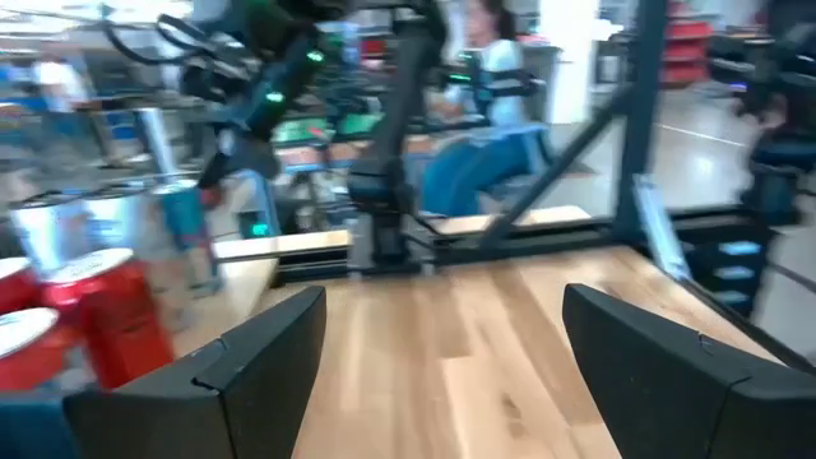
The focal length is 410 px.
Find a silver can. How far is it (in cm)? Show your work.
Pixel: (125, 221)
Edge pixels: (108, 186), (177, 329)
Size in the image = sqrt((177 - 108)^2 + (329 - 186)^2) = 159 px
Physical size ≈ 15.9 cm
Distance from the camera = focal length * physical size / size in the image = 410 * 15.9 / 159 = 41.0 cm
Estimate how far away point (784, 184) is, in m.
0.61
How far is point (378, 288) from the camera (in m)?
0.58
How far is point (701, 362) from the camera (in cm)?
6.4
